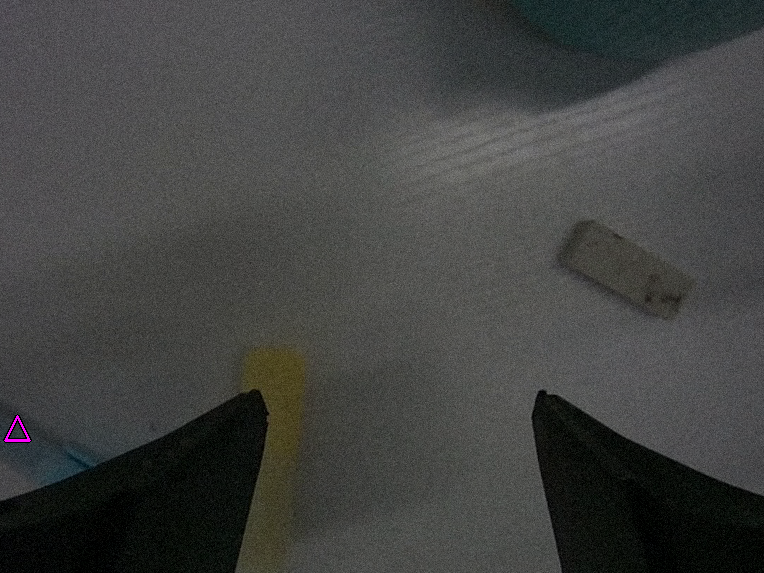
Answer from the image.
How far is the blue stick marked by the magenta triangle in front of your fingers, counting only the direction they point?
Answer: 0.031 meters
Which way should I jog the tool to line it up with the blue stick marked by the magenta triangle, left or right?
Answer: left
